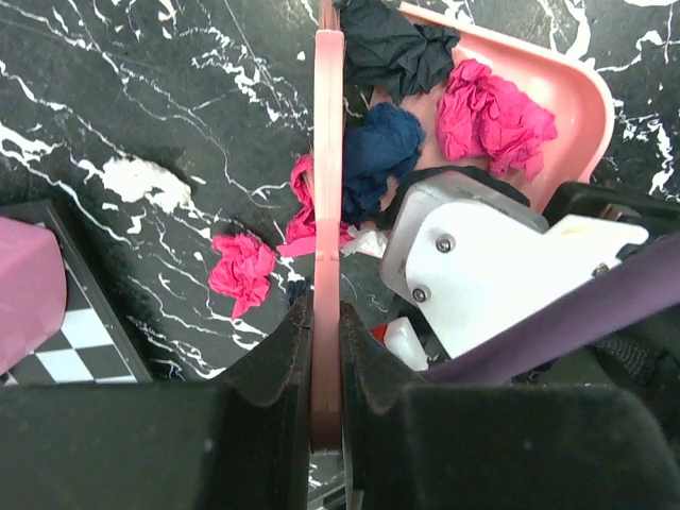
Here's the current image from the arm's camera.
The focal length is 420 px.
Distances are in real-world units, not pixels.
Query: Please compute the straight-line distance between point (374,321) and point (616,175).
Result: Around 19.1cm
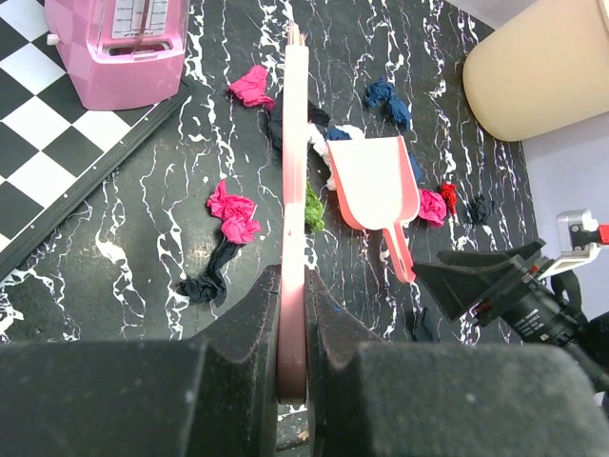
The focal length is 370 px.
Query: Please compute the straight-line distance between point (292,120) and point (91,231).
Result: Around 27.4cm
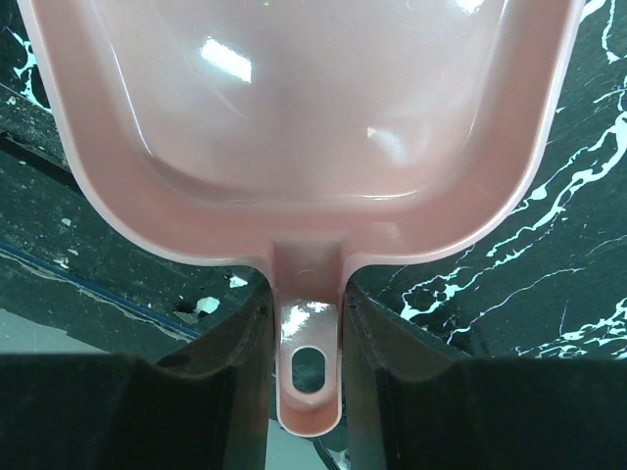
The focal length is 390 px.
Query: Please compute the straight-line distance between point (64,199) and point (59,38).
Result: Around 11.9cm
